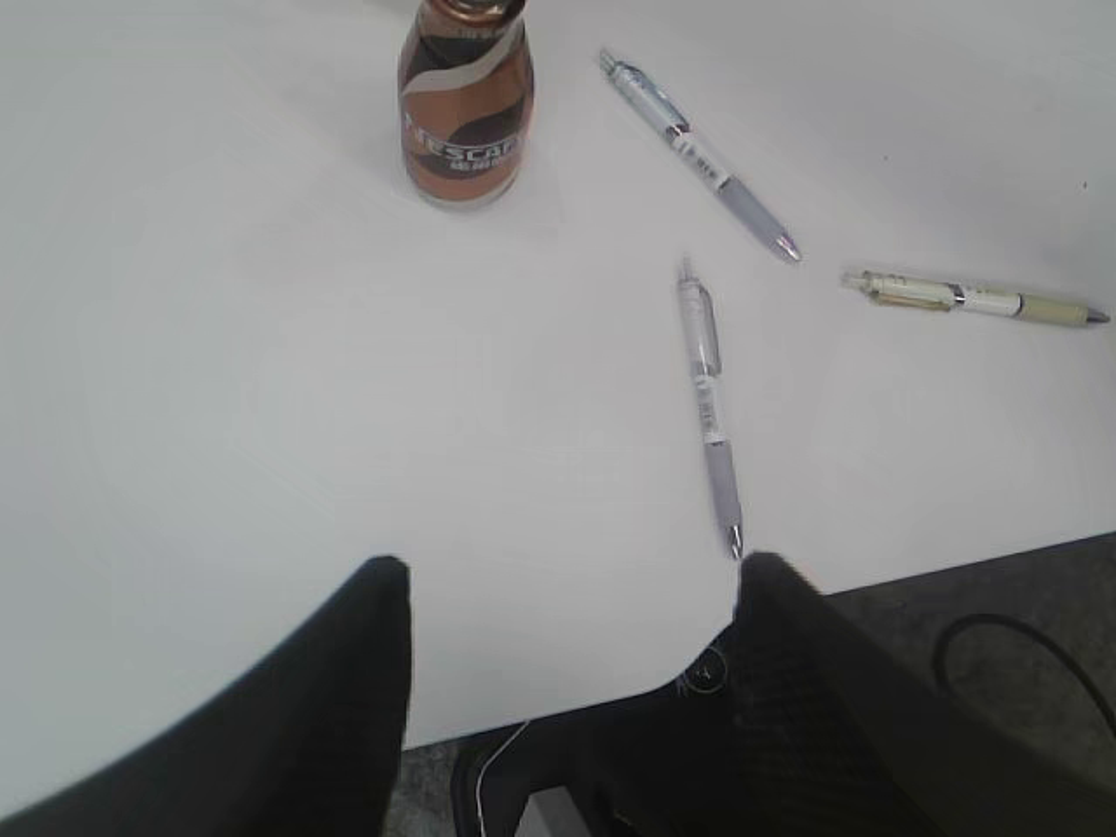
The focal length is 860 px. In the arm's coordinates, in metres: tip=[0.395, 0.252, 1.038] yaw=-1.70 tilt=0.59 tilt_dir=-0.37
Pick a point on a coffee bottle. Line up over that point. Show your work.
Coffee bottle: pixel (466, 74)
Going straight down, the gripper lands at: (469, 583)
Offset right in the image: about -0.012 m
Offset up in the image: about 0.188 m
Image right, in the arm's axes = (cos(yaw), sin(yaw)) = (cos(-1.70), sin(-1.70)) = (-0.129, -0.992)
Image up, in the arm's axes = (-sin(yaw), cos(yaw)) = (0.992, -0.129)
Move = offset right * image right + offset up * image up = -0.012 * (-0.129, -0.992) + 0.188 * (0.992, -0.129) = (0.188, -0.012) m
Target = tip + move = (0.395, 0.252) + (0.188, -0.012) = (0.583, 0.240) m
Length of the move = sqrt(0.188^2 + (-0.012)^2) = 0.188 m
Lined up to begin with (within 0.02 m)? 0.188 >= 0.02, so no
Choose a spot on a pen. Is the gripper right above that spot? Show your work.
Pen: pixel (630, 79)
Going straight down, the gripper lands at: (469, 583)
Offset right in the image: about 0.076 m
Offset up in the image: about 0.257 m
Image right, in the arm's axes = (cos(yaw), sin(yaw)) = (cos(-1.70), sin(-1.70)) = (-0.129, -0.992)
Image up, in the arm's axes = (-sin(yaw), cos(yaw)) = (0.992, -0.129)
Move = offset right * image right + offset up * image up = 0.076 * (-0.129, -0.992) + 0.257 * (0.992, -0.129) = (0.245, -0.109) m
Target = tip + move = (0.395, 0.252) + (0.245, -0.109) = (0.640, 0.143) m
Length of the move = sqrt(0.245^2 + (-0.109)^2) = 0.268 m
Lined up (within 0.02 m)? 0.268 >= 0.02, so no
